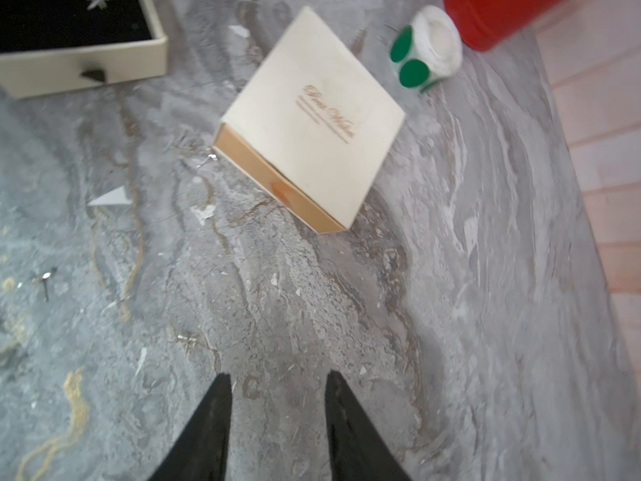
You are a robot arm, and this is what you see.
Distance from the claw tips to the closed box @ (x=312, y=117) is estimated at 14 centimeters.
